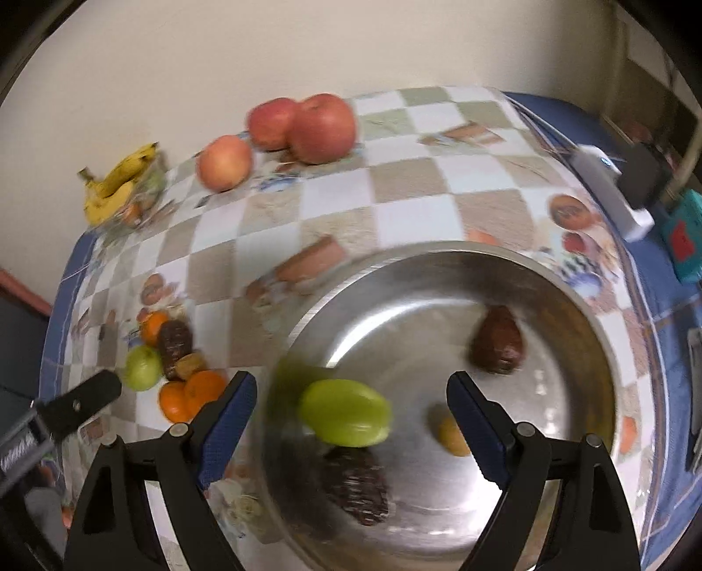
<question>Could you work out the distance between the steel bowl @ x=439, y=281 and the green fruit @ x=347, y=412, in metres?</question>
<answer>0.100 metres</answer>
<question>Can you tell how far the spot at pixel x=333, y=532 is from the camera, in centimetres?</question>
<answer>12.3 centimetres</answer>
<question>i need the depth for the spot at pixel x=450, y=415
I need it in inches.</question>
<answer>5.4 inches</answer>
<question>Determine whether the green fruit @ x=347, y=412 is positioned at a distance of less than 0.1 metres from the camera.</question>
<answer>no</answer>
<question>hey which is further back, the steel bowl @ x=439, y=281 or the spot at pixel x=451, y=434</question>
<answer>the steel bowl @ x=439, y=281</answer>
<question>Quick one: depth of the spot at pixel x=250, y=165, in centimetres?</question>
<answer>27.9 centimetres</answer>
